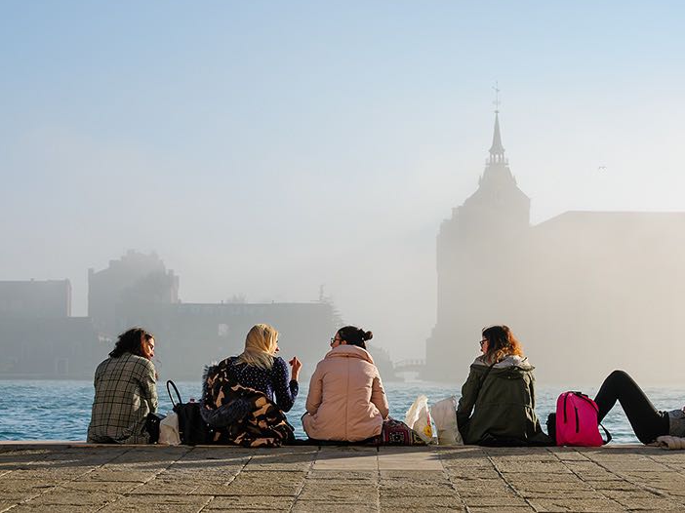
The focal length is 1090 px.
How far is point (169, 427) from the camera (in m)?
6.742
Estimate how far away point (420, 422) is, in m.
7.066
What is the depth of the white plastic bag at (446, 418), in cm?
705.5
